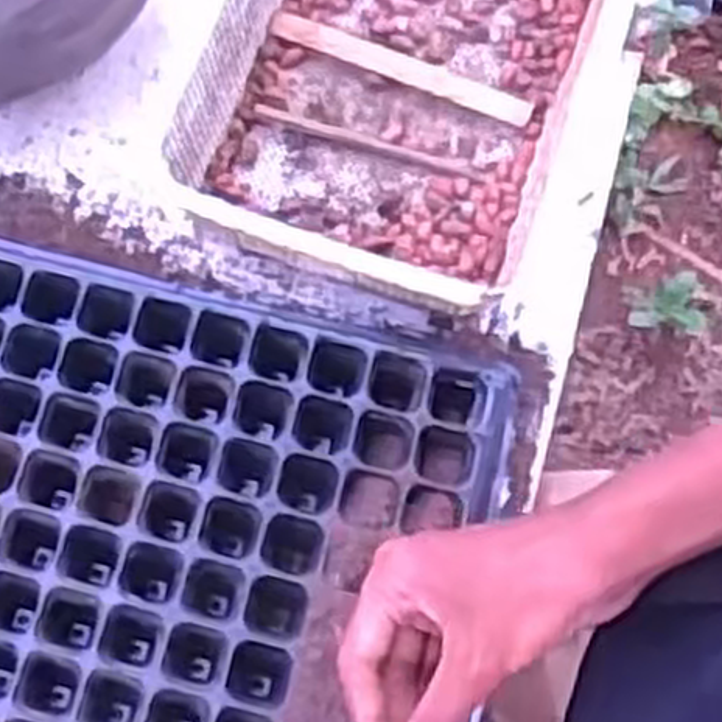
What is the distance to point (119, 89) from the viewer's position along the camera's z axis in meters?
0.750

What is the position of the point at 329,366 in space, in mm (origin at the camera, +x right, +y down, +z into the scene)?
(-18, 2, 673)

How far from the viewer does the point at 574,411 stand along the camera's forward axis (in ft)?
4.743

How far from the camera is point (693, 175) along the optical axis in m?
1.500

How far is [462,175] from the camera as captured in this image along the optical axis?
729mm

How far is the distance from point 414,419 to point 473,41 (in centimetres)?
26.0

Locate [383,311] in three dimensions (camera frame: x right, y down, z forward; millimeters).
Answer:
(12, -29, 711)

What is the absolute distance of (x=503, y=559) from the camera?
0.491 meters

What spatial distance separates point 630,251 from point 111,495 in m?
0.974

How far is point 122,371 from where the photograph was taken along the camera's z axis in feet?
2.139

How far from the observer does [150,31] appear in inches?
30.02

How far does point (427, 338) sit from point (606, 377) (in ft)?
2.556

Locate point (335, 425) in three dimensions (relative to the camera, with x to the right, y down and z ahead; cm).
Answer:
(-1.4, 3.4, 66.4)

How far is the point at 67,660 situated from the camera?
0.588 metres

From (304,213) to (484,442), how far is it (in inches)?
6.85

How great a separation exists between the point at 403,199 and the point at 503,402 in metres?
0.141

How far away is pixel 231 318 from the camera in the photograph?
2.152 ft
